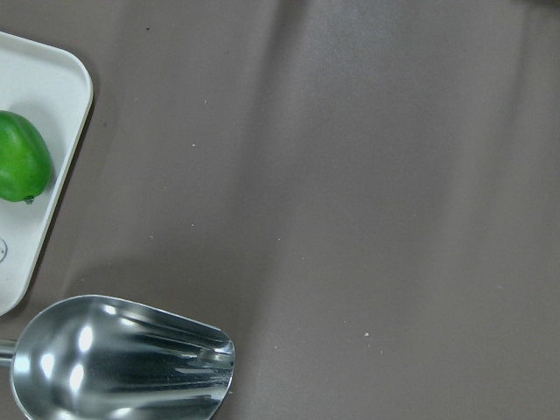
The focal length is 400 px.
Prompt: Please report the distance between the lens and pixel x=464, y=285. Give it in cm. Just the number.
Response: 31.7

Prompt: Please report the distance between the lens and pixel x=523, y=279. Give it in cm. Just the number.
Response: 31.7

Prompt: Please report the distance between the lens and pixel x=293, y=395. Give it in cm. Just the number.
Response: 31.3

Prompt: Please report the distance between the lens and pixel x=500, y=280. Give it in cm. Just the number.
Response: 31.7

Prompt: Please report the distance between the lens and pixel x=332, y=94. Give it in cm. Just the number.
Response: 32.8

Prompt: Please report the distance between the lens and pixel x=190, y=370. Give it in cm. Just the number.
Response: 31.0

